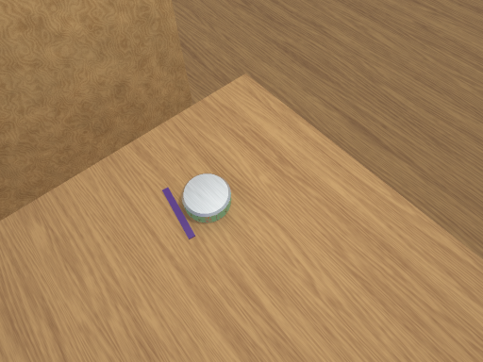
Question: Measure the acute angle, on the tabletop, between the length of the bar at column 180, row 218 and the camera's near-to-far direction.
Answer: 32°.

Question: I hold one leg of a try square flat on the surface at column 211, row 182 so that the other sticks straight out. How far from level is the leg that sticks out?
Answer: 90°.

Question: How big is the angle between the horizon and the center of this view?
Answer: 61°.

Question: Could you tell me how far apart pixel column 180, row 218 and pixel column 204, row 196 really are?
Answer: 2.3 inches.

